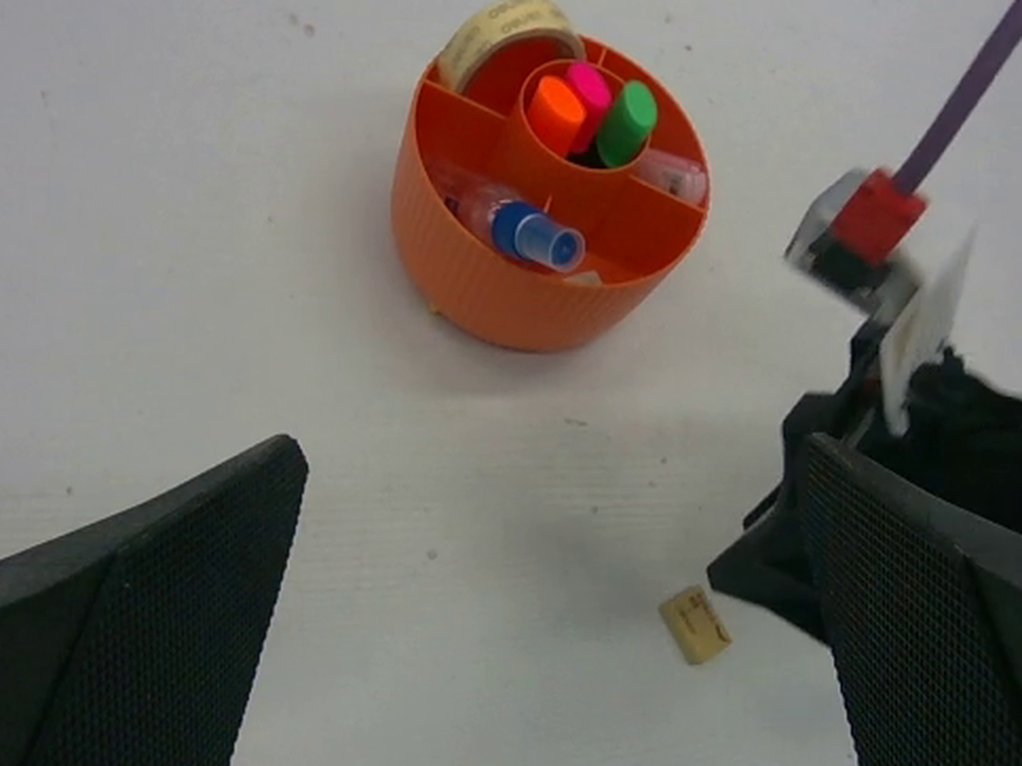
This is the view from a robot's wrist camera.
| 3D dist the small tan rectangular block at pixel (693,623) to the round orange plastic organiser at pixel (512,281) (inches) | 7.4 |
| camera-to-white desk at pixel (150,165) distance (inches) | 16.1 |
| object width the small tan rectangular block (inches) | 1.0 |
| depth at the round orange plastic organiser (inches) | 14.0 |
